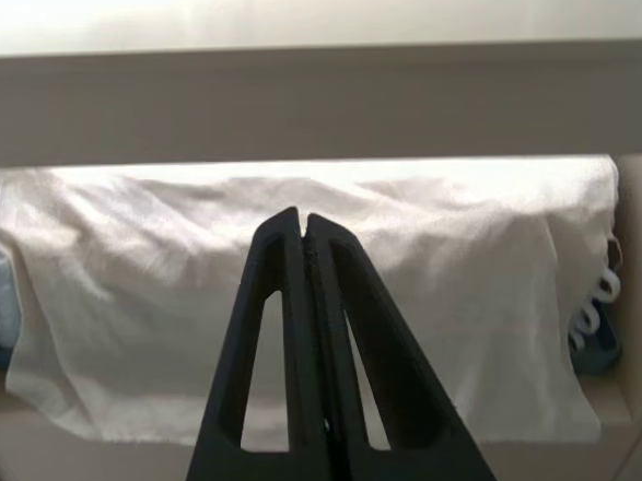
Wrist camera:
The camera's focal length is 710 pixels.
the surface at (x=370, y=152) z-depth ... 22.5 inches.
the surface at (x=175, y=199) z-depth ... 33.5 inches.
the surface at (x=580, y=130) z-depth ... 22.5 inches.
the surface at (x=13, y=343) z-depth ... 33.3 inches.
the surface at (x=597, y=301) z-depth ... 35.0 inches.
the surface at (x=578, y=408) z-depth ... 34.1 inches.
